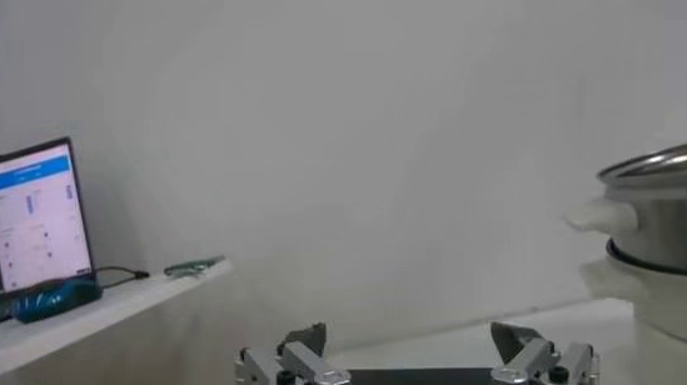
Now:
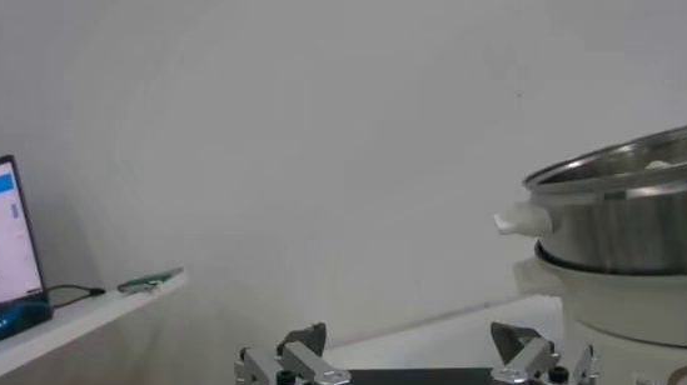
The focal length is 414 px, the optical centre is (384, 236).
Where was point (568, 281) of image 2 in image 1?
[652, 285]
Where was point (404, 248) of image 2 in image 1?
[450, 244]
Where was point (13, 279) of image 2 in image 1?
[64, 258]
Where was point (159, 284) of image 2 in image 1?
[204, 269]
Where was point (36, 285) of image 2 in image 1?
[86, 265]
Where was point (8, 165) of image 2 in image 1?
[64, 147]
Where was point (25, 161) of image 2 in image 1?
[81, 144]
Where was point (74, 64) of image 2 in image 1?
[129, 49]
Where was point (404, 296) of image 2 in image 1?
[448, 295]
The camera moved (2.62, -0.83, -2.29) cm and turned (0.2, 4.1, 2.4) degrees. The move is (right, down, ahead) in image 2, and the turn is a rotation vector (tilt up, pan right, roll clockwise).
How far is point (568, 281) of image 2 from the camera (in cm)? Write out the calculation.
Match in image 1: (652, 285)
Lens distortion: small
Without the rotation = (652, 285) rotated by (-0.2, -4.1, -2.4) degrees = (614, 274)
Shift in x = 614 - 568 = 46 px
Pixels from centre = 614 - 384 = 230 px
Depth = (focal length * move right - pixels from centre * move ahead) / shift = (414 * 2.62 - 230 * (-2.29)) / 46 = (1084.68 - (-526.7)) / 46 = 1611.38 / 46 = 35.0 cm
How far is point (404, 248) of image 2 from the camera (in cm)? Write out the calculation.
Match in image 1: (450, 244)
Lens distortion: small
Without the rotation = (450, 244) rotated by (-0.2, -4.1, -2.4) degrees = (420, 243)
Shift in x = 420 - 404 = 16 px
Pixels from centre = 420 - 384 = 36 px
Depth = (focal length * move right - pixels from centre * move ahead) / shift = (414 * 2.62 - 36 * (-2.29)) / 16 = (1084.68 - (-82.44)) / 16 = 1167.12 / 16 = 72.9 cm
